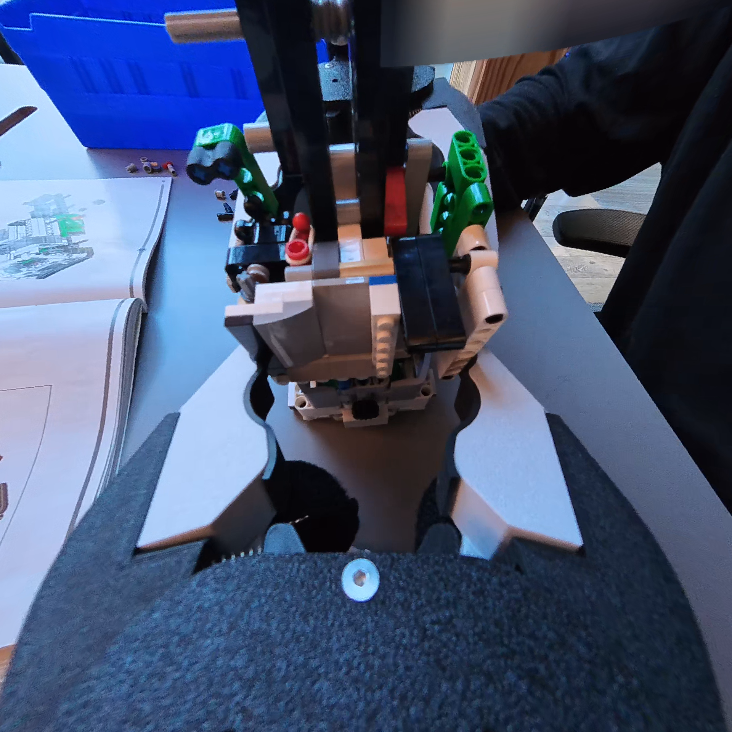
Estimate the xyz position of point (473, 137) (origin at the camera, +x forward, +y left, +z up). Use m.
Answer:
(0.098, -0.034, 0.073)

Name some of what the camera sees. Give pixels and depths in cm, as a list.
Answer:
- grey table (574, 325): 25.2 cm
- open instruction booklet (59, 277): 21.4 cm
- blue bin (138, 79): 30.0 cm
- part-built lego truck model (348, 309): 9.3 cm

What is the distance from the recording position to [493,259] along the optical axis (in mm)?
89

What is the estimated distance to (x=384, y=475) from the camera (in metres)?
0.172

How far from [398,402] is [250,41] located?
14.5 cm

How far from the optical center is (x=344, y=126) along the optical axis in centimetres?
15.8

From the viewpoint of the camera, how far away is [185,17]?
6.8 cm

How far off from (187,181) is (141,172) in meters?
0.052

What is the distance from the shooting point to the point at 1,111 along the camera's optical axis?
0.374 m

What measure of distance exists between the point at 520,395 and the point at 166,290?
0.828 feet

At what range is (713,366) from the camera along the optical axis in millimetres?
236

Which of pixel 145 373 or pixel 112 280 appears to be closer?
pixel 145 373

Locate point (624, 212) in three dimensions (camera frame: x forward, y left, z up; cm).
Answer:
(43.3, -36.4, 21.6)

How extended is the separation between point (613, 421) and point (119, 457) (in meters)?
0.300

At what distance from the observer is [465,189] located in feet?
0.308

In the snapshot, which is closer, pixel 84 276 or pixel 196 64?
pixel 84 276

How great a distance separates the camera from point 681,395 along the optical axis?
25.7cm

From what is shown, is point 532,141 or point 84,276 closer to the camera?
point 84,276
